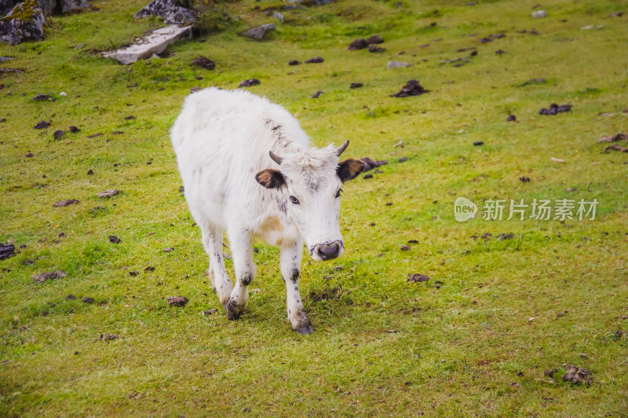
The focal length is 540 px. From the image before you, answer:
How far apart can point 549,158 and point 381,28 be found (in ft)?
64.5

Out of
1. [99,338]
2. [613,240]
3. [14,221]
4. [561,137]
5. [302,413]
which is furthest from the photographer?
[561,137]

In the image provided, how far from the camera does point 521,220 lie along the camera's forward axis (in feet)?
35.9

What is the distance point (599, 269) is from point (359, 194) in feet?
19.3

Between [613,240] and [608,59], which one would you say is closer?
[613,240]

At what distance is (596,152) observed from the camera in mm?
13688

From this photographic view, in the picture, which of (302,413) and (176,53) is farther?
(176,53)

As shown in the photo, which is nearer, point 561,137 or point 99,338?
point 99,338

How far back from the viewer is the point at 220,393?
6262mm

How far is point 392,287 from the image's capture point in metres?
8.86

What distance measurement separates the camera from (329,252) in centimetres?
632

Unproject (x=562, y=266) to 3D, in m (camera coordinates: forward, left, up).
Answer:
(8.88, -4.12, -0.96)

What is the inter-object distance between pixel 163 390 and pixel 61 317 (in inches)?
104

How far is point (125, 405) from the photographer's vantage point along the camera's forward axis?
19.6ft

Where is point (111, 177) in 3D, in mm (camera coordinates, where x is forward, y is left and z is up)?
(14461, 5455, 837)

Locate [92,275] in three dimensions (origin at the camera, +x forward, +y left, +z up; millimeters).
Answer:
(9398, 3890, -1163)

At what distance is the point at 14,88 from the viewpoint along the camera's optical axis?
21.1 m

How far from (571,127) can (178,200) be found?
11329mm

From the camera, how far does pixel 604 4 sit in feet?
99.5

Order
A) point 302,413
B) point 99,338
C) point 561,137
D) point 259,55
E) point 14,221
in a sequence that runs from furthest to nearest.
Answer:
point 259,55, point 561,137, point 14,221, point 99,338, point 302,413

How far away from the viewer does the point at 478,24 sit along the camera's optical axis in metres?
30.0

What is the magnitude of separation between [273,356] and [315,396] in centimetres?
102

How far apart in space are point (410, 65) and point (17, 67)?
17.1 m
